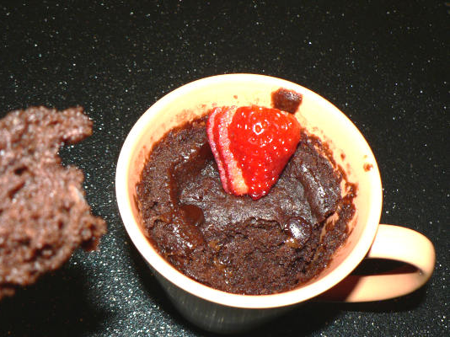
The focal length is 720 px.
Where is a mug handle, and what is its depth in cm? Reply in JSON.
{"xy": [392, 279], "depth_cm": 25.6}
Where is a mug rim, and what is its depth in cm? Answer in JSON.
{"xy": [209, 291], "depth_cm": 22.0}
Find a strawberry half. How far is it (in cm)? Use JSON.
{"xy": [251, 147], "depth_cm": 25.5}
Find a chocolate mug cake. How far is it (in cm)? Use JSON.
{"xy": [243, 221], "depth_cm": 26.8}
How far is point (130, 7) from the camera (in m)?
0.364
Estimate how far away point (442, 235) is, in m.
0.317
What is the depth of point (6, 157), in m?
0.206
